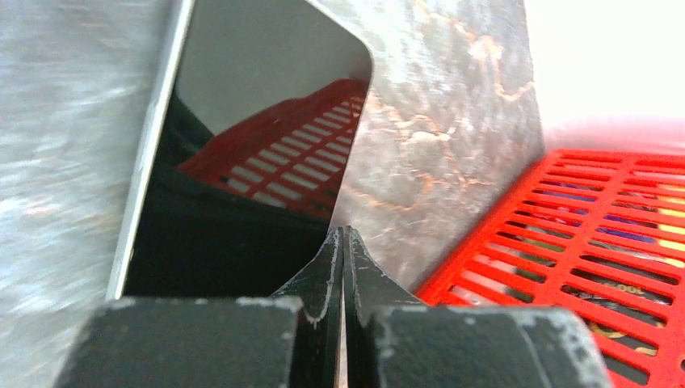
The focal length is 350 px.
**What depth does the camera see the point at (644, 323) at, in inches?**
6.0 in

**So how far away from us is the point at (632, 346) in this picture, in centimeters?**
14.9 cm

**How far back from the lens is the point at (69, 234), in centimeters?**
8.4 cm

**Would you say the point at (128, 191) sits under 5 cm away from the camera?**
no

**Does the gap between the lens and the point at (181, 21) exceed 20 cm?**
no

